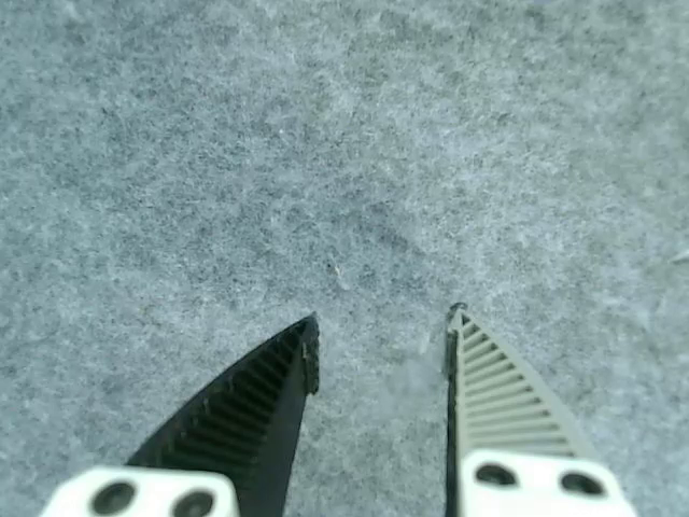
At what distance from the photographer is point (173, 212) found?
0.458ft

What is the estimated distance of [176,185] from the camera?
0.455 ft

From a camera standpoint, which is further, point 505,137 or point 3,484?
point 3,484

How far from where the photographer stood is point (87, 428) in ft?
0.496

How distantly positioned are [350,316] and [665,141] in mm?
95

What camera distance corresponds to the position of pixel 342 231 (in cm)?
13.6

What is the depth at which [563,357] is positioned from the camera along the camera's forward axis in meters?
0.136

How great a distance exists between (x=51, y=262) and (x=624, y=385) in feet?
0.553

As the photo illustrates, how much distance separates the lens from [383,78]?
0.130 meters

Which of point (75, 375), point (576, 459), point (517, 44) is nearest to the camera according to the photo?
point (576, 459)

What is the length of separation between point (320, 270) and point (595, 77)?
89 mm

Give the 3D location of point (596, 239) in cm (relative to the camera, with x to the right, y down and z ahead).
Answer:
(6.8, -0.5, 13.1)

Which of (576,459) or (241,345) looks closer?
(576,459)

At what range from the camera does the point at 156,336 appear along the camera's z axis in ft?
0.475

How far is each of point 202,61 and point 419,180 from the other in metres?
0.067

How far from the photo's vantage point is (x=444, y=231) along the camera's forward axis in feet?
0.440

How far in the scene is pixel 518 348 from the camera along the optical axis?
13.7cm

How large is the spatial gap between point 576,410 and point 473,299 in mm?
43

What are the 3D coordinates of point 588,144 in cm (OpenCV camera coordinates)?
(6.4, -3.0, 12.8)

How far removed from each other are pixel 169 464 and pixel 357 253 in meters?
0.075

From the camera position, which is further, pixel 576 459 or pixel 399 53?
pixel 399 53

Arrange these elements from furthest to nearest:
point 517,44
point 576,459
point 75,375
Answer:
point 75,375
point 517,44
point 576,459

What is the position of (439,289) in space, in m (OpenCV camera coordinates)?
(0.027, 0.008, 0.136)
